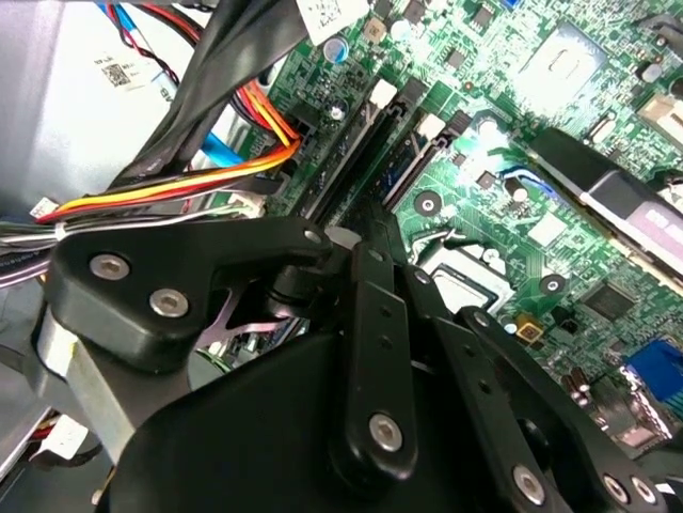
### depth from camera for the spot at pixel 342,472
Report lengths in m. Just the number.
0.062

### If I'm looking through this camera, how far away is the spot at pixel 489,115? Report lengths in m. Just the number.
0.163

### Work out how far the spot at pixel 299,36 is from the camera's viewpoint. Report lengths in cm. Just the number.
9.2

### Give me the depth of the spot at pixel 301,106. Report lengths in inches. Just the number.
6.2

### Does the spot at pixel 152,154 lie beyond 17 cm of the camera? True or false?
false

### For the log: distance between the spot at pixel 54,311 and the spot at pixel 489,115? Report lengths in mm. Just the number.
154

